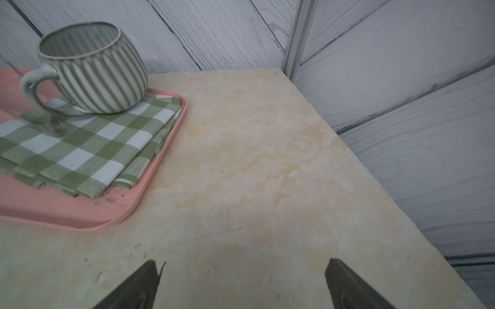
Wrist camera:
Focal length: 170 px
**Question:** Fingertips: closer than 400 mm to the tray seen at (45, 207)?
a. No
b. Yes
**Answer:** b. Yes

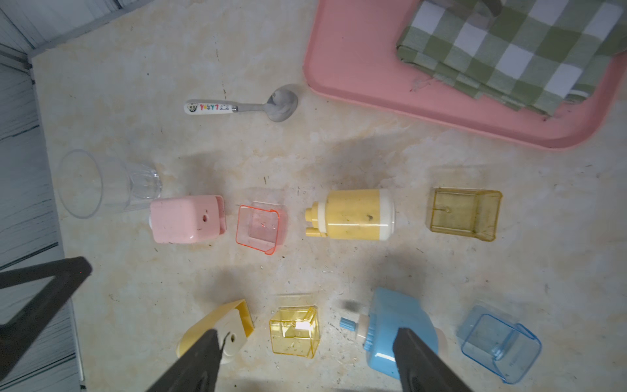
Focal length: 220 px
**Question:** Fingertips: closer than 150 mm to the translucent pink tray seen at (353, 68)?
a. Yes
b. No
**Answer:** b. No

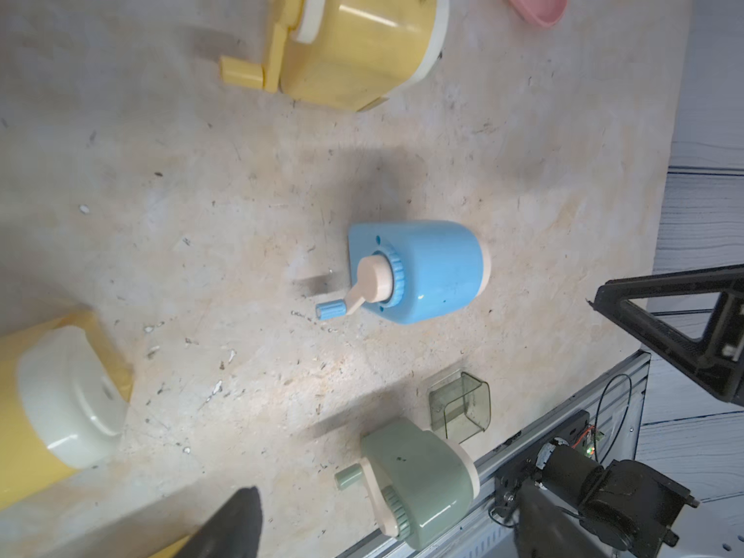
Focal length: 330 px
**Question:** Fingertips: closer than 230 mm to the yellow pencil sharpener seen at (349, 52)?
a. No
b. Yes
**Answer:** b. Yes

